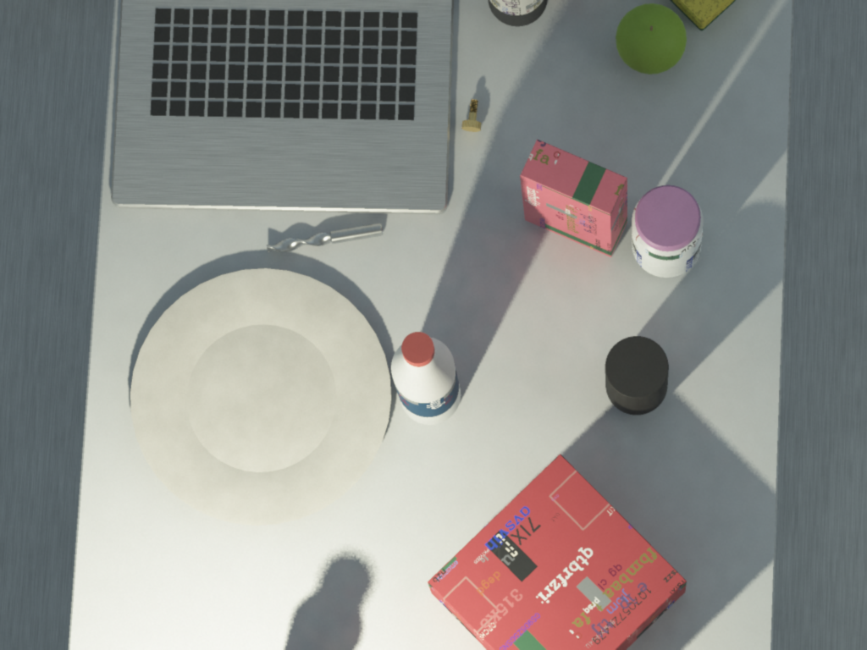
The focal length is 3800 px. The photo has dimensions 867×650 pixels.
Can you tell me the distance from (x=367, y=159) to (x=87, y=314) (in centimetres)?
101.9

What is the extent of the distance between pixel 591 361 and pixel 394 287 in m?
0.21

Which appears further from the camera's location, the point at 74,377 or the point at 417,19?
the point at 74,377

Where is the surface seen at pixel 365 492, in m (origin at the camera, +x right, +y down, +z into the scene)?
(-0.066, 0.163, 3.710)

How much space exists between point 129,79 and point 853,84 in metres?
1.24

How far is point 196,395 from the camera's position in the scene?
12.249 feet

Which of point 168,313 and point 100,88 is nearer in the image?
point 168,313

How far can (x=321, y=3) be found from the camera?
380.1 centimetres

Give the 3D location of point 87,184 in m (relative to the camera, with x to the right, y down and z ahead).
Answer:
(-0.431, -0.175, 4.741)

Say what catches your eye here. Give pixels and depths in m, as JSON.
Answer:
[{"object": "jar", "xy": [666, 231], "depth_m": 3.624}]

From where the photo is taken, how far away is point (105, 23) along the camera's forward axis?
188.29 inches

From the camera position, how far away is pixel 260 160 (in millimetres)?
3771

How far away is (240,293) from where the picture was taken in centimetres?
374.5

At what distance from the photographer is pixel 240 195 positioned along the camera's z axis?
376.5 centimetres

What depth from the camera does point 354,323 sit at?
3731 mm

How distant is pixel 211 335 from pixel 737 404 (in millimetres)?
520

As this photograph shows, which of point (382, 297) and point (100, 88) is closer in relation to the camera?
point (382, 297)

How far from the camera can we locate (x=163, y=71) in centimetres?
379.4
